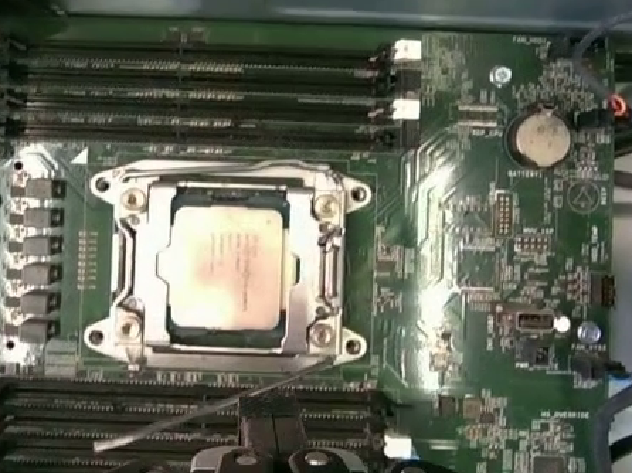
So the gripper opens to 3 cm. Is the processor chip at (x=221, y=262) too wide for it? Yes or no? Yes
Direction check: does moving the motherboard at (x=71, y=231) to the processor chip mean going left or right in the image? Right
